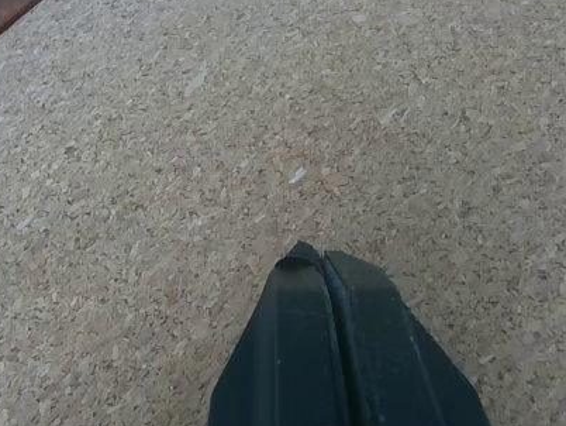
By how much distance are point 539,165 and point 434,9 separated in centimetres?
5.5

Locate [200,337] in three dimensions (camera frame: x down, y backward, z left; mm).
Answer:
(23, -102, 15)

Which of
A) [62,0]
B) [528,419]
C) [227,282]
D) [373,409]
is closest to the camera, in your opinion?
[373,409]

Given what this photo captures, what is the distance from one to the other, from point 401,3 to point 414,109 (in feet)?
0.12

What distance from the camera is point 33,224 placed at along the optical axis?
0.401 feet

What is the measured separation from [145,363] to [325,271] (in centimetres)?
3.8

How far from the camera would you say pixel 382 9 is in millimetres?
147

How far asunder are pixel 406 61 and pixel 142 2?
81mm

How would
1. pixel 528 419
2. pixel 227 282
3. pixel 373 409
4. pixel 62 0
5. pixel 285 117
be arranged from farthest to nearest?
1. pixel 62 0
2. pixel 285 117
3. pixel 227 282
4. pixel 528 419
5. pixel 373 409

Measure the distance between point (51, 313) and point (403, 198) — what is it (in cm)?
7.5

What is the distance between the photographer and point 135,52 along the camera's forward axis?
0.15 m

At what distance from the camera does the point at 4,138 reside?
0.14m

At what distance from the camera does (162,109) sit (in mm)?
137

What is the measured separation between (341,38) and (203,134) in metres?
0.04

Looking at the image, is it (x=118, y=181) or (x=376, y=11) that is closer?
(x=118, y=181)

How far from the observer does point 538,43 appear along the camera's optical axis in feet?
0.43

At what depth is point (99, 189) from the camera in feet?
0.41

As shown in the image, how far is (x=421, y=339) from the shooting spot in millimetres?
75

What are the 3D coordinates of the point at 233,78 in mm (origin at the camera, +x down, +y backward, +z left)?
(-34, -140, 13)

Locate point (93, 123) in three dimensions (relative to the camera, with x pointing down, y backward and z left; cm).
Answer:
(-2.2, -13.7, 4.7)

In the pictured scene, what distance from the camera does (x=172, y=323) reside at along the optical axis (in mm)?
105

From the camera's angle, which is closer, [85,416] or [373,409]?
[373,409]

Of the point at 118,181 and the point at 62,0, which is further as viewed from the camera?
the point at 62,0
